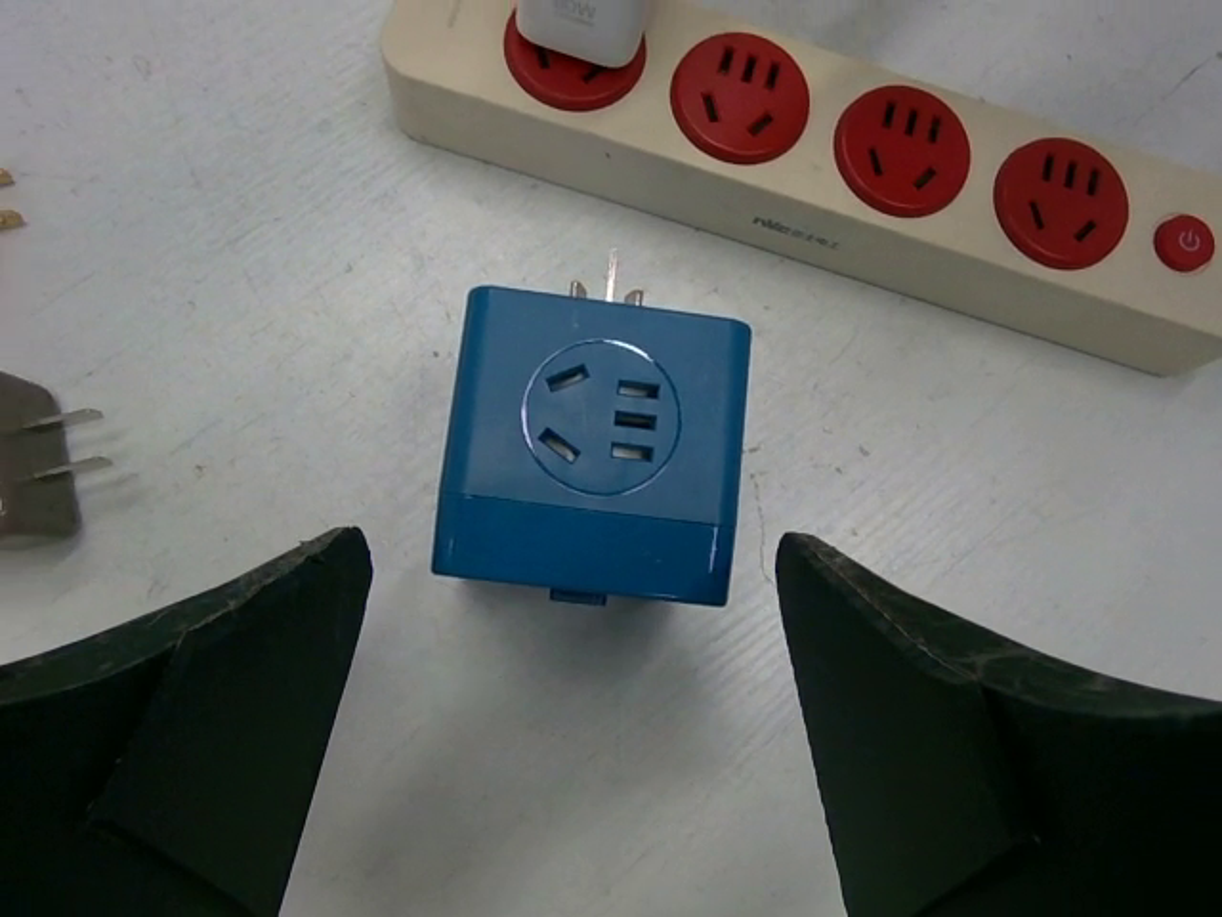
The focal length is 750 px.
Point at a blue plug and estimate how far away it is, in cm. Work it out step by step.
Position in the image: (592, 472)
Edges: (449, 433), (739, 469)
Apparent span = sqrt((739 - 449)^2 + (469 - 433)^2) = 292 px
True span: about 5.8 cm
Distance from the camera = focal length * true span / apparent span = 750 * 5.8 / 292 = 14.9 cm
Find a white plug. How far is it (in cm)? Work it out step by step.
Position in the image: (600, 33)
Edges: (524, 34), (642, 34)
Apparent span = 642 - 524 = 118 px
True span: about 2.9 cm
Distance from the camera = focal length * true span / apparent span = 750 * 2.9 / 118 = 18.4 cm
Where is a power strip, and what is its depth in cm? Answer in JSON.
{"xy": [1089, 258], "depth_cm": 19.4}
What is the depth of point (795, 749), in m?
0.200
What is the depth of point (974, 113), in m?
0.200
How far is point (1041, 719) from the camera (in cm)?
6.1
